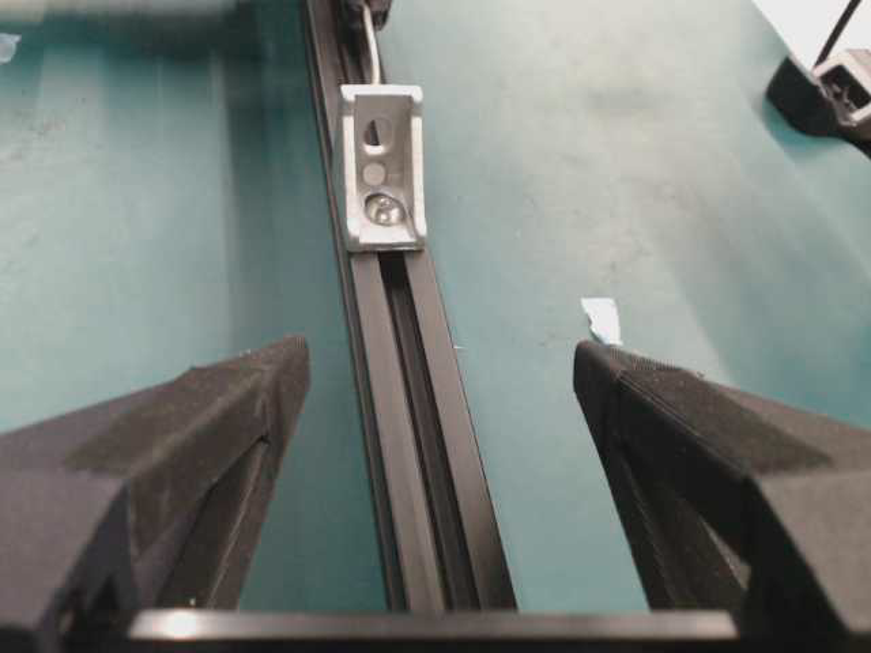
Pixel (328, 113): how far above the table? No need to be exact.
Measured up from the table, pixel (328, 113) is at 36 millimeters.
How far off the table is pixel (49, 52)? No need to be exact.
Measured up from the table, pixel (49, 52) is at 0 millimeters.
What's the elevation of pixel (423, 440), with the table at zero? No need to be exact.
Pixel (423, 440) is 34 millimeters above the table.
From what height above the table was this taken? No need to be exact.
The camera is 175 millimeters above the table.
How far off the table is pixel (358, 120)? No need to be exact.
Relative to the table, the height of pixel (358, 120) is 56 millimeters.
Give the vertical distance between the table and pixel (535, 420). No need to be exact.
Relative to the table, the height of pixel (535, 420) is 0 millimeters.
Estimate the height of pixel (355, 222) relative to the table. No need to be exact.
Measured up from the table, pixel (355, 222) is at 42 millimeters.
